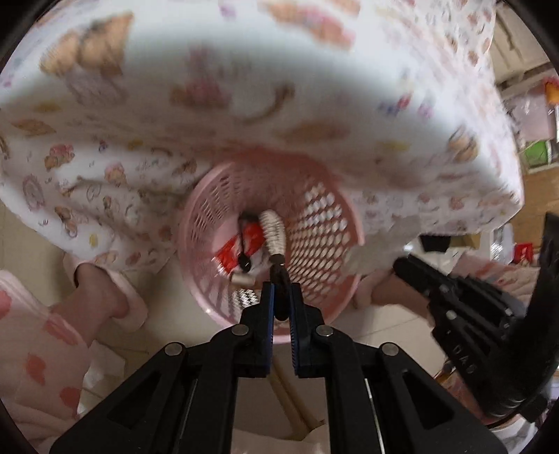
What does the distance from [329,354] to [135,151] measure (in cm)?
22.4

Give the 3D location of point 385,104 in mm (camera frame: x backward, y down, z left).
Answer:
(-58, -45, -37)

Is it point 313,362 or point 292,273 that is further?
point 292,273

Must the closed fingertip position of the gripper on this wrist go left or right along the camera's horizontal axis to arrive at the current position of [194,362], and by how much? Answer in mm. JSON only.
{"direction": "left", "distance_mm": 29}

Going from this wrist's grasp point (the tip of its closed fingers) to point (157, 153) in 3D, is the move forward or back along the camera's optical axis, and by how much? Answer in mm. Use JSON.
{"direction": "forward", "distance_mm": 65}

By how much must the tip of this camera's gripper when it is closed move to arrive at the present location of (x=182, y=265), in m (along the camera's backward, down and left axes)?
(-0.082, 0.000, 0.103)

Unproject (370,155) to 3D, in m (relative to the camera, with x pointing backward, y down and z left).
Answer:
(-0.105, -0.043, -0.050)

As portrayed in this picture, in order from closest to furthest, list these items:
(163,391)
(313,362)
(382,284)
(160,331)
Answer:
(163,391)
(313,362)
(160,331)
(382,284)

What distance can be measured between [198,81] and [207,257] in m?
0.338

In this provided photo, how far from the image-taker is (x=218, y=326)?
0.419 metres

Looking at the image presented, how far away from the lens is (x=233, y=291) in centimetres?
37.6

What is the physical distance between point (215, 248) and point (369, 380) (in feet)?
1.334

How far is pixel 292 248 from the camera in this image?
0.461 m

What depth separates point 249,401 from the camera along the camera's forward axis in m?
0.402

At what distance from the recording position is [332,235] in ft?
1.112

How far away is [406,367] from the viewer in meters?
0.051

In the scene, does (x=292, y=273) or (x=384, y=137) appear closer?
(x=384, y=137)

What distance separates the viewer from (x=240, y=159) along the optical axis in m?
0.244

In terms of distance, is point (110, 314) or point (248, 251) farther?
point (248, 251)

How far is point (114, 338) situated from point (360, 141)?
55.4 centimetres

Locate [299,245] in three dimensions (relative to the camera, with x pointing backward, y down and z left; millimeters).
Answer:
(-435, 25, -43)

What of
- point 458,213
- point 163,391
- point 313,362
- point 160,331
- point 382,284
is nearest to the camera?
point 163,391

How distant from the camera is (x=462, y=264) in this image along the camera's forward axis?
30.1cm

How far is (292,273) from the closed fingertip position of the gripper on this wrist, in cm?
30.0

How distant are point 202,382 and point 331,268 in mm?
303

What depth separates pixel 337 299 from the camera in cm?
28.2

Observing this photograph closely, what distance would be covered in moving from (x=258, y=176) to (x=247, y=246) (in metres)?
0.177
